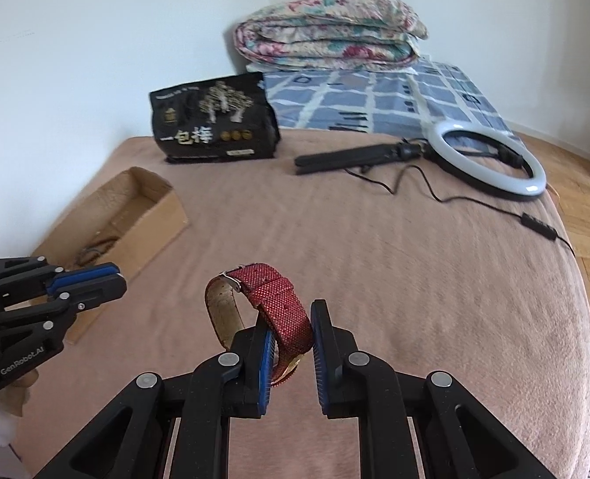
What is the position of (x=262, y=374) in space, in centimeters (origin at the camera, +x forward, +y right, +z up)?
(7.4, -1.0, -4.1)

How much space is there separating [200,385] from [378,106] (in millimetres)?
704

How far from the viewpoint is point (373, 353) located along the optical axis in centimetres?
21.5

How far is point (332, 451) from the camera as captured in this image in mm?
163

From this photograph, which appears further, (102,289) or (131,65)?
(131,65)

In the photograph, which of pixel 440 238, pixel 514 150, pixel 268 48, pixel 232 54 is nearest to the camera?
pixel 440 238

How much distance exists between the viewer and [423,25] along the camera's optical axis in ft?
2.152

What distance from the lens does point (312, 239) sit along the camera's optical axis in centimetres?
31.4

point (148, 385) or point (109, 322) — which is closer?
point (148, 385)

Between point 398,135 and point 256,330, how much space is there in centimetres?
50.9

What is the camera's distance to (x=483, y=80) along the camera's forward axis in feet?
3.289

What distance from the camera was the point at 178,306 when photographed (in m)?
0.272

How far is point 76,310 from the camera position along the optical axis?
0.125 m

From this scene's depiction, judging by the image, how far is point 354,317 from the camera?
0.796ft

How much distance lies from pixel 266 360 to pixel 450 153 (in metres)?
0.417

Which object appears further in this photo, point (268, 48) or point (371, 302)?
point (268, 48)

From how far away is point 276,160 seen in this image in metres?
0.445

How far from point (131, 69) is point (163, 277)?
0.643 m

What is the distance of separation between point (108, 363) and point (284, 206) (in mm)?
300

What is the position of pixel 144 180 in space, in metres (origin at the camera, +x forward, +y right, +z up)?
(0.389, -0.248, 0.097)

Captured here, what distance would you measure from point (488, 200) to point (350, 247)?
0.235m

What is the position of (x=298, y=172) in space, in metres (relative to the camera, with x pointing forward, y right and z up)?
(0.403, 0.006, 0.101)

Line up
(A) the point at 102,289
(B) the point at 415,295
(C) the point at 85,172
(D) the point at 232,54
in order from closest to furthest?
(A) the point at 102,289
(B) the point at 415,295
(C) the point at 85,172
(D) the point at 232,54
